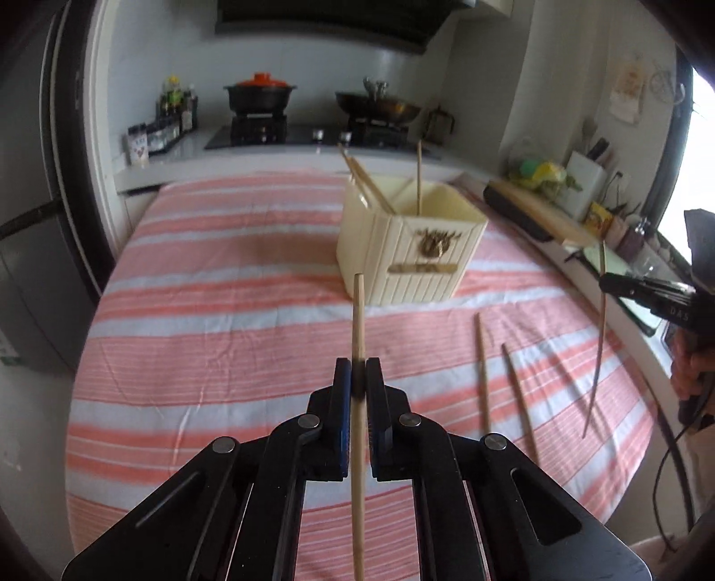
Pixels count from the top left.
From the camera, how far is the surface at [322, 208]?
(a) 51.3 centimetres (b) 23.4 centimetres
a

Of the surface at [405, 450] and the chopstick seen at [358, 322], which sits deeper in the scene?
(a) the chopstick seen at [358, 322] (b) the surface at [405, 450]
a

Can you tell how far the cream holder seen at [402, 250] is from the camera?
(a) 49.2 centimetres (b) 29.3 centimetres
b

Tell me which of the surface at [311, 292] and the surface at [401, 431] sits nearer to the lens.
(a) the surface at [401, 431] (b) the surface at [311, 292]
a

